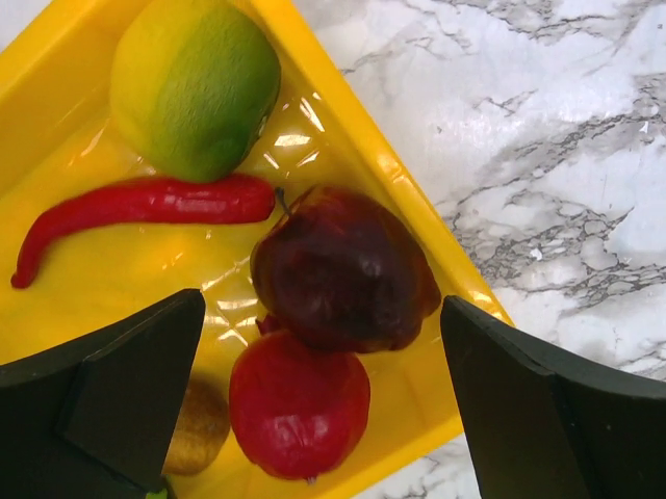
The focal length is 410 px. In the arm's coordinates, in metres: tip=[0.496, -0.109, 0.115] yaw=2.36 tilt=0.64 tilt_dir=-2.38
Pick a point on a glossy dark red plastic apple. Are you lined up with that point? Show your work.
Glossy dark red plastic apple: pixel (343, 274)
Where the gripper would land, going straight down: (319, 291)
Offset right in the picture ≈ 0.010 m
Offset up in the picture ≈ 0.007 m
Picture right, in the arm's axes = (cos(yaw), sin(yaw)) = (cos(2.36), sin(2.36)) = (-0.710, 0.704)
Picture up, in the arm's axes = (-sin(yaw), cos(yaw)) = (-0.704, -0.710)
Move = offset right × picture right + offset up × picture up = 0.010 × (-0.710, 0.704) + 0.007 × (-0.704, -0.710) = (-0.012, 0.002) m
Goal = tip + move = (0.496, -0.109) + (-0.012, 0.002) = (0.484, -0.107) m
Length of the move = √((-0.012)² + 0.002²) = 0.012 m
Lined up (within 0.02 m)? 0.012 < 0.02, so yes
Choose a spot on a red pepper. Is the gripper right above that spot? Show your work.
Red pepper: pixel (241, 198)
Where the gripper would land, going straight down: (319, 291)
Offset right in the picture ≈ -0.038 m
Offset up in the picture ≈ 0.034 m
Picture right, in the arm's axes = (cos(yaw), sin(yaw)) = (cos(2.36), sin(2.36)) = (-0.710, 0.704)
Picture up, in the arm's axes = (-sin(yaw), cos(yaw)) = (-0.704, -0.710)
Move = offset right × picture right + offset up × picture up = -0.038 × (-0.710, 0.704) + 0.034 × (-0.704, -0.710) = (0.003, -0.051) m
Goal = tip + move = (0.496, -0.109) + (0.003, -0.051) = (0.499, -0.160) m
Length of the move = √(0.003² + (-0.051)²) = 0.051 m
Lined up (within 0.02 m)? 0.051 ≥ 0.02, so no
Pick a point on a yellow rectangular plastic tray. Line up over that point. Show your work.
Yellow rectangular plastic tray: pixel (54, 70)
Where the gripper would land, going straight down: (319, 291)
Offset right in the picture ≈ -0.103 m
Offset up in the picture ≈ 0.087 m
Picture right, in the arm's axes = (cos(yaw), sin(yaw)) = (cos(2.36), sin(2.36)) = (-0.710, 0.704)
Picture up, in the arm's axes = (-sin(yaw), cos(yaw)) = (-0.704, -0.710)
Move = offset right × picture right + offset up × picture up = -0.103 × (-0.710, 0.704) + 0.087 × (-0.704, -0.710) = (0.012, -0.134) m
Goal = tip + move = (0.496, -0.109) + (0.012, -0.134) = (0.508, -0.243) m
Length of the move = √(0.012² + (-0.134)²) = 0.135 m
Lined up before the move (within 0.02 m)? 0.135 ≥ 0.02, so no
